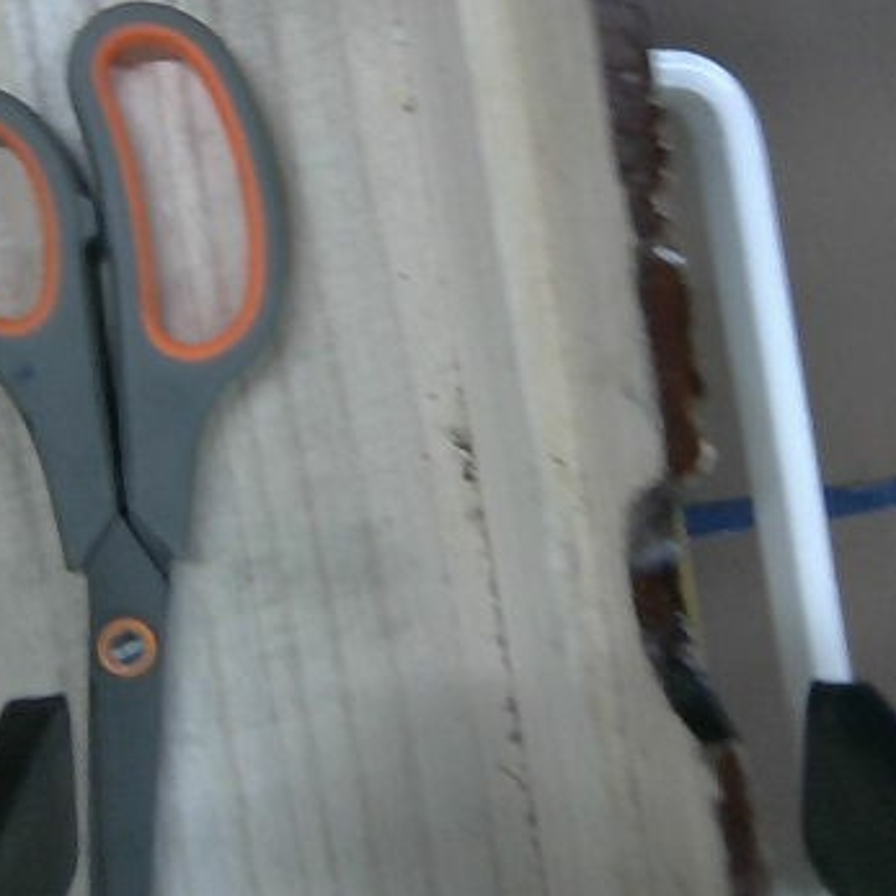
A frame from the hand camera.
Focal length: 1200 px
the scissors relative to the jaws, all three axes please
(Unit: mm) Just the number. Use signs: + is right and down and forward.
(-55, -28, 71)
